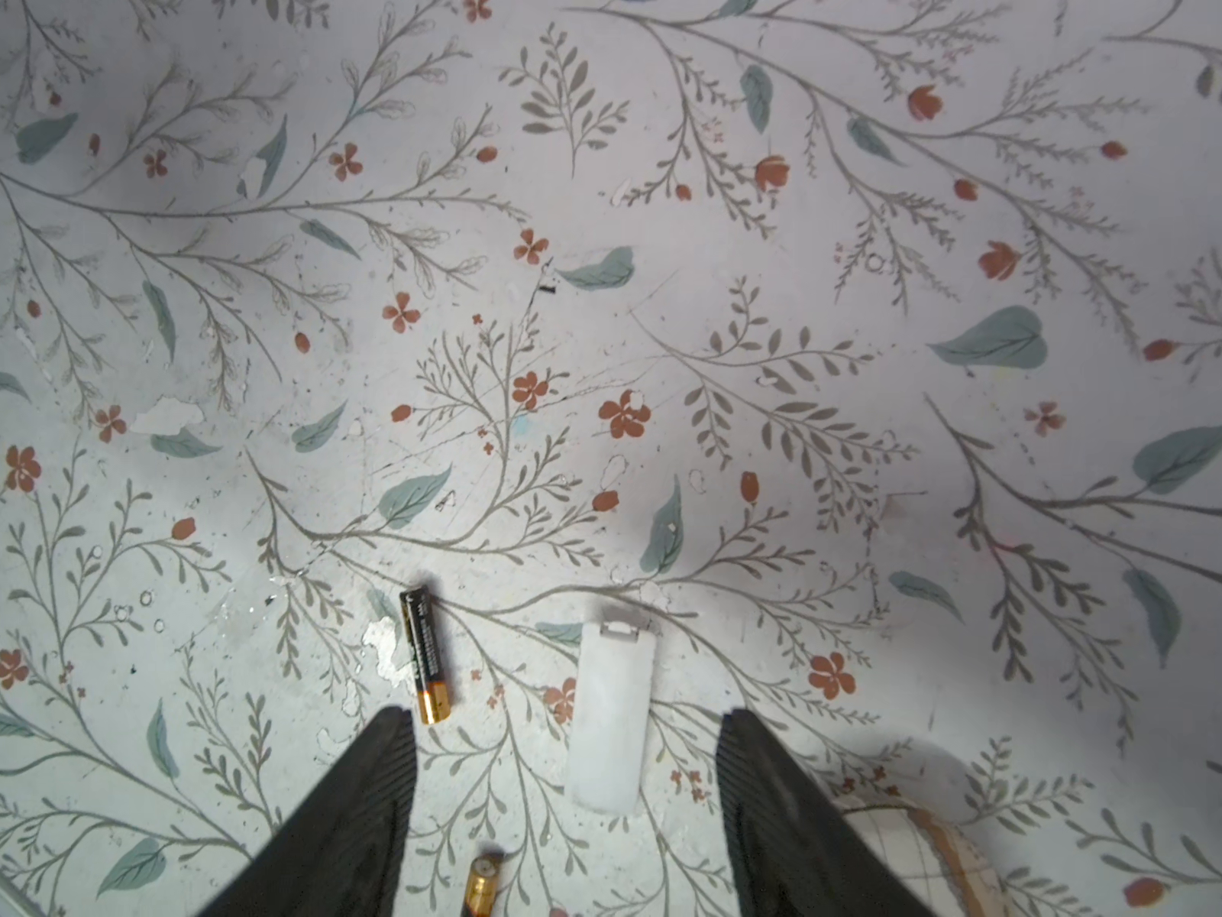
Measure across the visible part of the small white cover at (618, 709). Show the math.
Real size ≈ 2.6 cm
Opposite edges: (572, 704), (650, 714)
Size in the image = √((650 − 572)² + (714 − 704)²) = 79 px
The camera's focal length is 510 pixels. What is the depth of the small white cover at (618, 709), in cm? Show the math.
Distance = focal length × real size / size in the image = 510 × 2.6 / 79 = 16.8 cm
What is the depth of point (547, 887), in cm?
17.8
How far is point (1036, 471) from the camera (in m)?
0.163
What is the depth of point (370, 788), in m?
0.075
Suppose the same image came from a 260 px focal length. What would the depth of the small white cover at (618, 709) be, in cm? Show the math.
Distance = focal length × real size / size in the image = 260 × 2.6 / 79 = 8.6 cm
